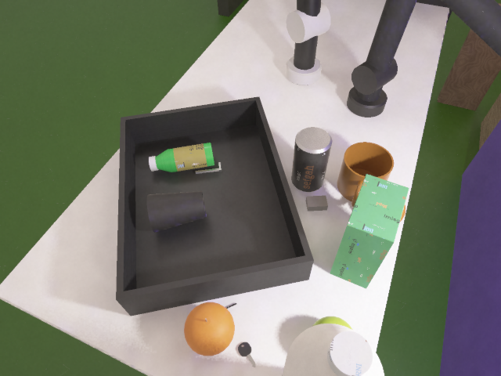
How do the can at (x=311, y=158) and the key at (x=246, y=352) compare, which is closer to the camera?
the key

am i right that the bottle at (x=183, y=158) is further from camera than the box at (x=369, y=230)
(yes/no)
yes

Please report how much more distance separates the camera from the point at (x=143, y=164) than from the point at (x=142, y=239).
~11.1 centimetres

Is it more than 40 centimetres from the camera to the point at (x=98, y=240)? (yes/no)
yes

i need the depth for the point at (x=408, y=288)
~132.6 centimetres

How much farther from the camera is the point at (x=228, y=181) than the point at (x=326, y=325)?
~40.8 centimetres

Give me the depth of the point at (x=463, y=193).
~153.3 centimetres

